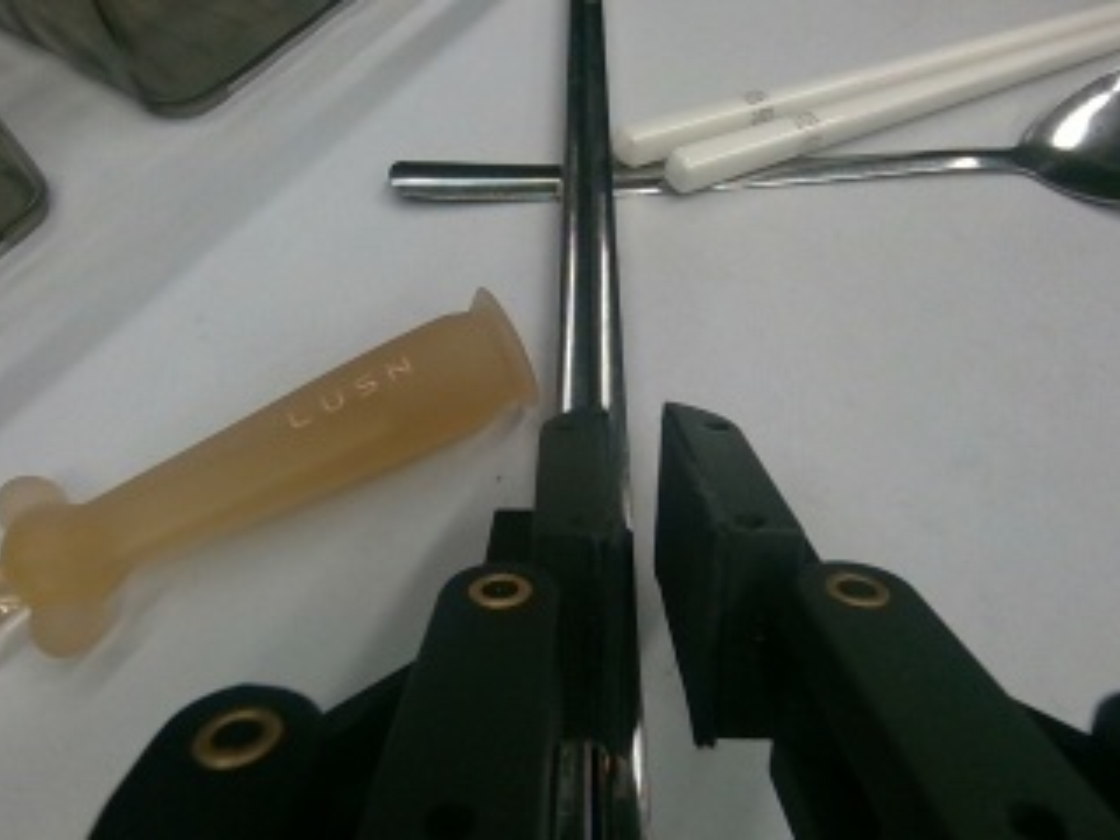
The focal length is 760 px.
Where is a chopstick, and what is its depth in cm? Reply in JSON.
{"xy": [894, 96], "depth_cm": 17.0}
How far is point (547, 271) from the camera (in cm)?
14.8
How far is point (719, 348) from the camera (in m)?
0.141
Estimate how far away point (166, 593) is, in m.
0.116
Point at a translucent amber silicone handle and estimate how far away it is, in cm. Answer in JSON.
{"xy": [418, 393], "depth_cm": 11.9}
